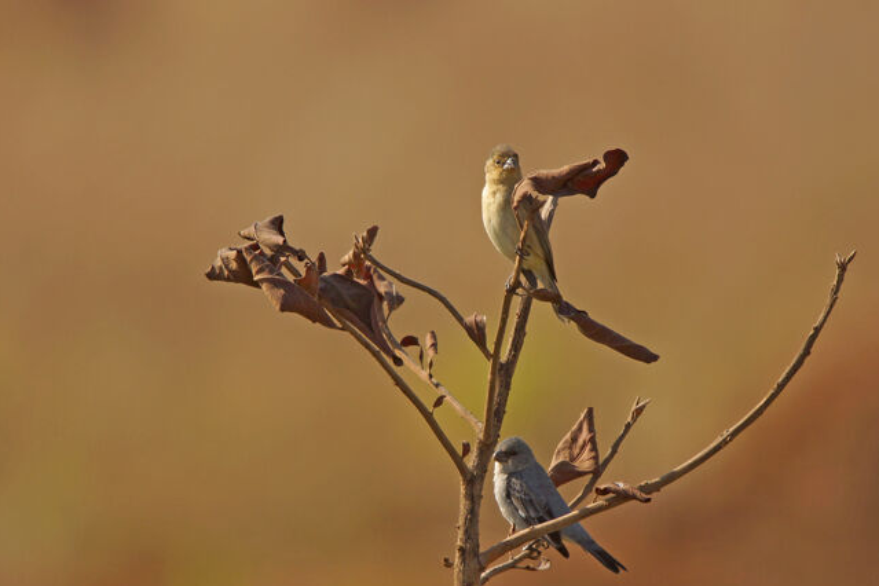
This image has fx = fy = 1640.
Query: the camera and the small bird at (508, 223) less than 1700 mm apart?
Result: yes
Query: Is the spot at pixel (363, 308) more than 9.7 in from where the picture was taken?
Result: yes
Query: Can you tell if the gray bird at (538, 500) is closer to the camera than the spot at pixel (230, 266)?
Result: no
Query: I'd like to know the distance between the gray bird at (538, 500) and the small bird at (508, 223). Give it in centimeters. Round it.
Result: 17 cm
